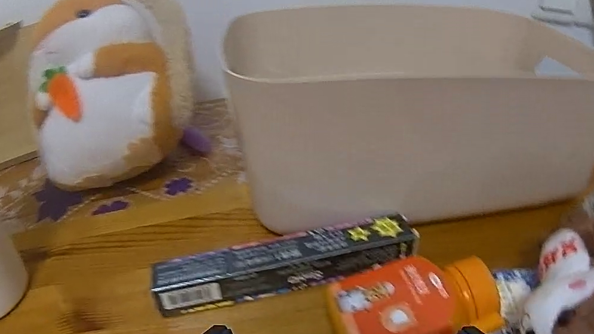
> With only a small cloth at hand, which would be harder to cover completely, the orange bottle at (x=398, y=314) or the beige container at (x=421, y=112)?
The beige container
> If a slot were just wide enough for the beige container at (x=421, y=112) to pass through, could the orange bottle at (x=398, y=314) pass through it too?
Yes
> To make the centring error on the orange bottle at (x=398, y=314) worse, should the camera be rotated left or right?
Left
